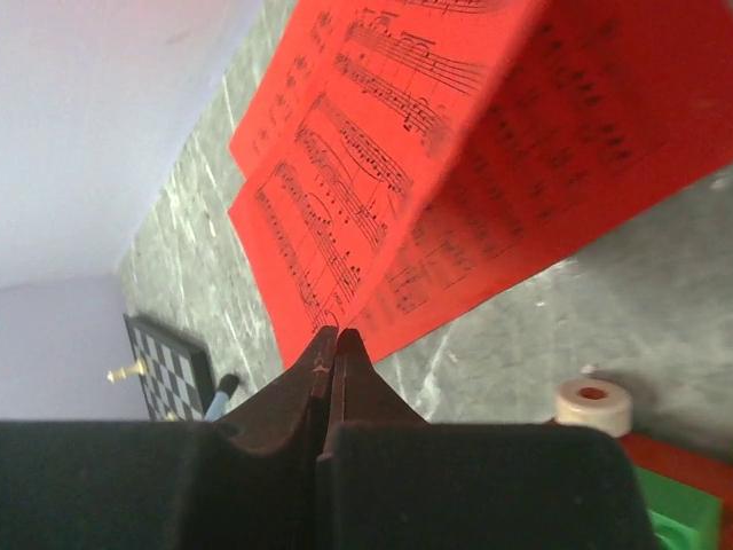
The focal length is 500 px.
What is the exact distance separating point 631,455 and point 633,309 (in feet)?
0.174

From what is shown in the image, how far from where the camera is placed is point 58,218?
1.928 feet

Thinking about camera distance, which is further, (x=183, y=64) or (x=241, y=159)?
(x=241, y=159)

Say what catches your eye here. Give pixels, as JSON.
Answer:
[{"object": "top sheet", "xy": [438, 138]}]

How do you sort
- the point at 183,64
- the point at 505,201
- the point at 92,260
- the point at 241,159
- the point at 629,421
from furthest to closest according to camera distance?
the point at 92,260 → the point at 241,159 → the point at 183,64 → the point at 505,201 → the point at 629,421

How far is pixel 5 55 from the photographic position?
30.4 centimetres

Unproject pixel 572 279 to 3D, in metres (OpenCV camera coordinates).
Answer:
(0.085, 0.002, 0.206)

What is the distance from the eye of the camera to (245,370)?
51.5cm

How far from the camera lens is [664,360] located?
18.5 centimetres

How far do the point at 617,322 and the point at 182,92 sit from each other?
0.363 m

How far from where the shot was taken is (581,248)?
200 mm

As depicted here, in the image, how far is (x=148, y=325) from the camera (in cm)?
73.0

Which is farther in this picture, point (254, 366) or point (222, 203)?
point (254, 366)

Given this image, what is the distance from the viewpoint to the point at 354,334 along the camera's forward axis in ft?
0.435

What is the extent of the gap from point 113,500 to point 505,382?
0.237m

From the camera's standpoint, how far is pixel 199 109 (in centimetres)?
43.5

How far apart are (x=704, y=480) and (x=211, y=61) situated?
0.384m

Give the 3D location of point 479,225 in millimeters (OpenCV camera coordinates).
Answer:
(53, -24, 236)
